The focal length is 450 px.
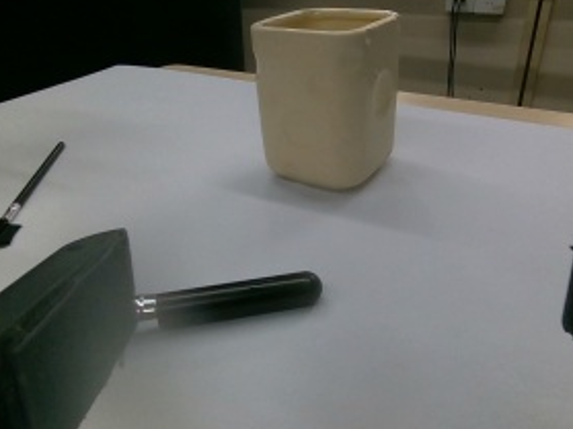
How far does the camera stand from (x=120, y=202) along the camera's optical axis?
1.075ft

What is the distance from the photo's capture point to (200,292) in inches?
8.51

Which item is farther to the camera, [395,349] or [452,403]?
[395,349]

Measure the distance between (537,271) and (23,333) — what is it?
0.777 ft

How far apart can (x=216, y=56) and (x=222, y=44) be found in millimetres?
45

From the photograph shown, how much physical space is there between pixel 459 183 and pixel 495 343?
0.481 ft

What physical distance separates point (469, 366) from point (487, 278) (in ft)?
0.199

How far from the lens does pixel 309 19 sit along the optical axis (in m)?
0.330

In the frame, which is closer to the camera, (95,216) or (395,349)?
(395,349)

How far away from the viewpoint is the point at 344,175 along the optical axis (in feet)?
0.991

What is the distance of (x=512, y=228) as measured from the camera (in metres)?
0.261

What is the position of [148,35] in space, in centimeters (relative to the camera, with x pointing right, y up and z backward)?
(-35.5, 46.4, -117.0)

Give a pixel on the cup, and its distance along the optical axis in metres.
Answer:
(329, 93), 0.271 metres

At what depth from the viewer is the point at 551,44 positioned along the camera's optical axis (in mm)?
1269

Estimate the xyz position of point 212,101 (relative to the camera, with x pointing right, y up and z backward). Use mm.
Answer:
(-83, 128, -509)

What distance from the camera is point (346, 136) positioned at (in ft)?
0.940

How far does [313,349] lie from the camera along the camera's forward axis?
200 millimetres

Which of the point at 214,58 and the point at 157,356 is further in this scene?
the point at 214,58
